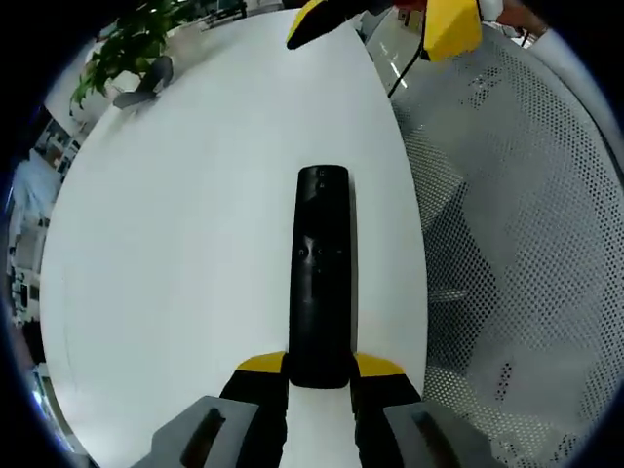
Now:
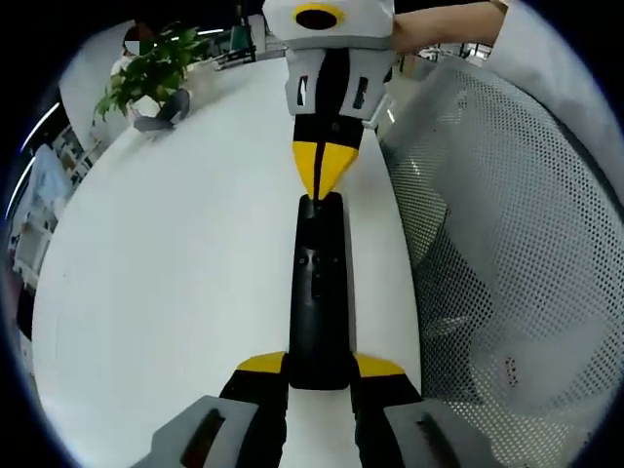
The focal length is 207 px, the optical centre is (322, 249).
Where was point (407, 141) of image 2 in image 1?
[423, 105]
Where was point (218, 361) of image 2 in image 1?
[222, 357]
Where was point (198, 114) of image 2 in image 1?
[184, 78]
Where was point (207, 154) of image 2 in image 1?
[194, 123]
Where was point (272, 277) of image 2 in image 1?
[270, 267]
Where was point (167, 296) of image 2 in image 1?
[163, 291]
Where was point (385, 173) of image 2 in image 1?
[398, 140]
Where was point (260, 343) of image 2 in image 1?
[262, 340]
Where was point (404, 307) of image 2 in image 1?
[412, 302]
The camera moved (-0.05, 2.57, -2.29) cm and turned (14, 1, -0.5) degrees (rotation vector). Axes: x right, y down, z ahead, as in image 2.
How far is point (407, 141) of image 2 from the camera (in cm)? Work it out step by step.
Match in image 1: (423, 105)
Lens distortion: too large to triangulate
Estimated depth ≈ 21.8 cm
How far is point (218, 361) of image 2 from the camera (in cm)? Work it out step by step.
Match in image 1: (222, 357)
Lens distortion: too large to triangulate
Estimated depth ≈ 12.7 cm
